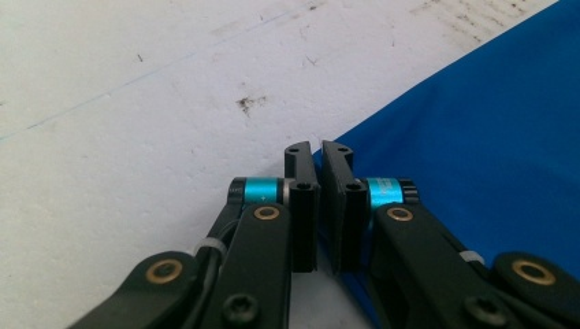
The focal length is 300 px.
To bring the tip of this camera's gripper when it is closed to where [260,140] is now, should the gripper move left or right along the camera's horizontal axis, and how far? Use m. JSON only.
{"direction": "left", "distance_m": 0.022}

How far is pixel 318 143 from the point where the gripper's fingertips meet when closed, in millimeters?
18

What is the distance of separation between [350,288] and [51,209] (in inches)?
4.35

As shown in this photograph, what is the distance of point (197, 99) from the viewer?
134 mm

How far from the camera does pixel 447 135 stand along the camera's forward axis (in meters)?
0.12

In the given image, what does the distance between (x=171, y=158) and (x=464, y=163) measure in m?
0.11

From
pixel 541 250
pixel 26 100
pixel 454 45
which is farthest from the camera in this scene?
pixel 454 45

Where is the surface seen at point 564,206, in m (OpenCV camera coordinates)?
(0.093, 0.014, 0.100)

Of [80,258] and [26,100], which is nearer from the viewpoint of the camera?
[80,258]

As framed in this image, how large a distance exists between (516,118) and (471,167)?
3.9cm

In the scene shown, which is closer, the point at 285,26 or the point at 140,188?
the point at 140,188

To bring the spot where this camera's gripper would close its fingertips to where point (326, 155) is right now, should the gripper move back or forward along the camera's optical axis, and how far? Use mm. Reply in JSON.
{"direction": "back", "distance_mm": 18}

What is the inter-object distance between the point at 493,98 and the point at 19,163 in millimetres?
200

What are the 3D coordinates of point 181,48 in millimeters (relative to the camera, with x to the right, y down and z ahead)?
(-54, -58, 147)

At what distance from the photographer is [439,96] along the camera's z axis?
13.1cm

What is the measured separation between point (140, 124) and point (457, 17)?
7.01 inches

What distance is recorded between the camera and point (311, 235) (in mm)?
83

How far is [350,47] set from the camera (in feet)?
0.50

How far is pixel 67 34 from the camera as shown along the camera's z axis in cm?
14.9

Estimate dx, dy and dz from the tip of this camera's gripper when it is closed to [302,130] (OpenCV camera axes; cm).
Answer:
(-0.4, -1.6, 1.7)

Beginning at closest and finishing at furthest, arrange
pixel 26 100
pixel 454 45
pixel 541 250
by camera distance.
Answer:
pixel 541 250 → pixel 26 100 → pixel 454 45

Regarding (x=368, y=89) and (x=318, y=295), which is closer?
(x=318, y=295)

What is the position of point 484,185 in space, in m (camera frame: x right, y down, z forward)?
(0.069, 0.007, 0.104)

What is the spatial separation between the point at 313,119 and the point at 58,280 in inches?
4.34

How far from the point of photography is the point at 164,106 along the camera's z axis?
0.13 metres

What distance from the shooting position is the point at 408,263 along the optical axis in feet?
0.19

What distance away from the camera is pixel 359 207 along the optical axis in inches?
3.09
